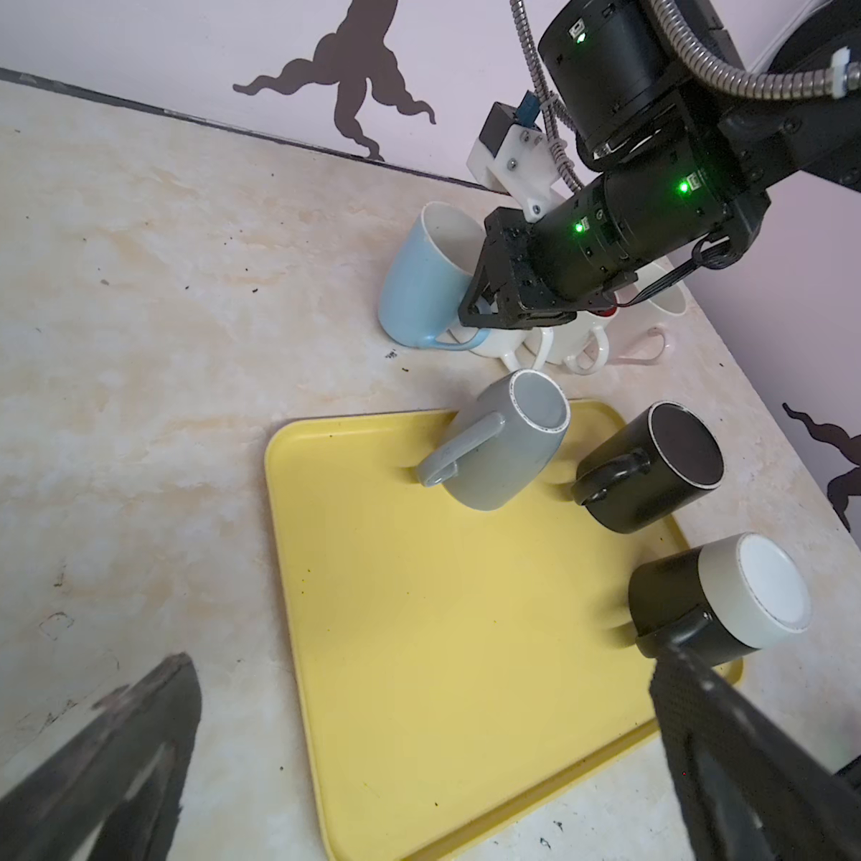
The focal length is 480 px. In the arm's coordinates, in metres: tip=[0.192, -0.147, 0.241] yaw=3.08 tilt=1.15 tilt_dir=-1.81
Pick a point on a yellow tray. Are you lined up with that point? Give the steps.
Yellow tray: pixel (472, 668)
Going straight down, the gripper lands at: (271, 761)
Offset right in the picture ≈ 0.127 m
Offset up in the picture ≈ 0.052 m
Picture right, in the arm's axes = (cos(yaw), sin(yaw)) = (cos(3.08), sin(3.08)) = (-0.998, 0.062)
Picture up, in the arm's axes = (-sin(yaw), cos(yaw)) = (-0.062, -0.998)
Move = offset right * picture right + offset up * picture up = 0.127 * (-0.998, 0.062) + 0.052 * (-0.062, -0.998) = (-0.130, -0.044) m
Target = tip + move = (0.192, -0.147) + (-0.130, -0.044) = (0.062, -0.191) m
Length of the move = sqrt((-0.130)^2 + (-0.044)^2) = 0.137 m
Lined up (within 0.02 m)? 0.137 >= 0.02, so no
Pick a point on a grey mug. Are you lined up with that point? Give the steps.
Grey mug: pixel (501, 440)
Going straight down, the gripper lands at: (271, 761)
Offset right in the picture ≈ 0.118 m
Offset up in the picture ≈ 0.177 m
Picture right, in the arm's axes = (cos(yaw), sin(yaw)) = (cos(3.08), sin(3.08)) = (-0.998, 0.062)
Picture up, in the arm's axes = (-sin(yaw), cos(yaw)) = (-0.062, -0.998)
Move = offset right * picture right + offset up * picture up = 0.118 * (-0.998, 0.062) + 0.177 * (-0.062, -0.998) = (-0.129, -0.169) m
Target = tip + move = (0.192, -0.147) + (-0.129, -0.169) = (0.063, -0.316) m
Length of the move = sqrt((-0.129)^2 + (-0.169)^2) = 0.213 m
Lined up (within 0.02 m)? 0.213 >= 0.02, so no
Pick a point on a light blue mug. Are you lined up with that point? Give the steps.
Light blue mug: pixel (439, 255)
Going straight down, the gripper lands at: (271, 761)
Offset right in the picture ≈ 0.058 m
Offset up in the picture ≈ 0.299 m
Picture right, in the arm's axes = (cos(yaw), sin(yaw)) = (cos(3.08), sin(3.08)) = (-0.998, 0.062)
Picture up, in the arm's axes = (-sin(yaw), cos(yaw)) = (-0.062, -0.998)
Move = offset right * picture right + offset up * picture up = 0.058 * (-0.998, 0.062) + 0.299 * (-0.062, -0.998) = (-0.076, -0.295) m
Target = tip + move = (0.192, -0.147) + (-0.076, -0.295) = (0.116, -0.442) m
Length of the move = sqrt((-0.076)^2 + (-0.295)^2) = 0.305 m
Lined up (within 0.02 m)? 0.305 >= 0.02, so no
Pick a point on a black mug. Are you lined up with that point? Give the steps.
Black mug: pixel (654, 468)
Going straight down, the gripper lands at: (271, 761)
Offset right in the picture ≈ 0.257 m
Offset up in the picture ≈ 0.182 m
Picture right, in the arm's axes = (cos(yaw), sin(yaw)) = (cos(3.08), sin(3.08)) = (-0.998, 0.062)
Picture up, in the arm's axes = (-sin(yaw), cos(yaw)) = (-0.062, -0.998)
Move = offset right * picture right + offset up * picture up = 0.257 * (-0.998, 0.062) + 0.182 * (-0.062, -0.998) = (-0.268, -0.166) m
Target = tip + move = (0.192, -0.147) + (-0.268, -0.166) = (-0.076, -0.313) m
Length of the move = sqrt((-0.268)^2 + (-0.166)^2) = 0.315 m
Lined up (within 0.02 m)? 0.315 >= 0.02, so no
